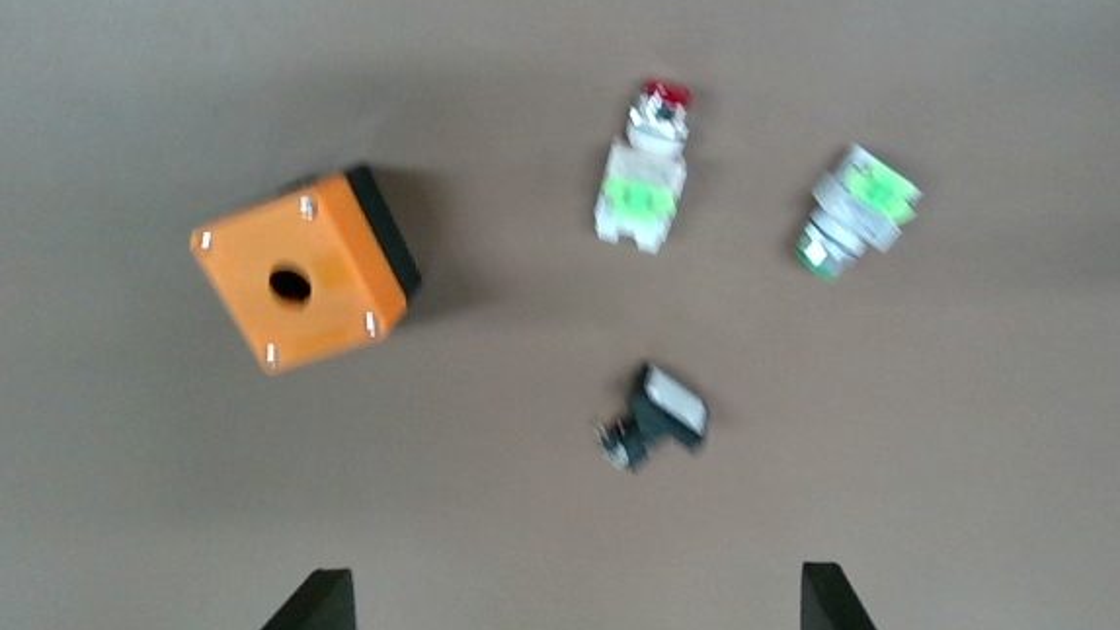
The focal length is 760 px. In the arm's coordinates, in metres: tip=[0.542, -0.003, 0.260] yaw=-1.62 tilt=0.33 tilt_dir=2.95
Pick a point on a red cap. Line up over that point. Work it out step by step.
Red cap: at (668, 94)
Going straight down, the gripper lands at: (632, 222)
Gap right in the picture ≈ 0.019 m
Gap up in the picture ≈ 0.064 m
Picture right, in the arm's axes = (cos(yaw), sin(yaw)) = (cos(-1.62), sin(-1.62)) = (-0.049, -0.999)
Picture up, in the arm's axes = (-sin(yaw), cos(yaw)) = (0.999, -0.049)
Move = gap right × picture right + gap up × picture up = 0.019 × (-0.049, -0.999) + 0.064 × (0.999, -0.049) = (0.063, -0.022) m
Goal = tip + move = (0.542, -0.003) + (0.063, -0.022) = (0.605, -0.025) m
Distance to move = √(0.063² + (-0.022)²) = 0.067 m
Already lined up (within 0.02 m)? 0.067 ≥ 0.02, so no
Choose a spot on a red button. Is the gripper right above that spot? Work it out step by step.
Red button: at (642, 172)
Going straight down, the gripper lands at: (632, 222)
Gap right in the picture ≈ 0.006 m
Gap up in the picture ≈ 0.027 m
Picture right, in the arm's axes = (cos(yaw), sin(yaw)) = (cos(-1.62), sin(-1.62)) = (-0.049, -0.999)
Picture up, in the arm's axes = (-sin(yaw), cos(yaw)) = (0.999, -0.049)
Move = gap right × picture right + gap up × picture up = 0.006 × (-0.049, -0.999) + 0.027 × (0.999, -0.049) = (0.027, -0.007) m
Goal = tip + move = (0.542, -0.003) + (0.027, -0.007) = (0.569, -0.010) m
Distance to move = √(0.027² + (-0.007)²) = 0.028 m
Lined up (within 0.02 m)? 0.028 ≥ 0.02, so no
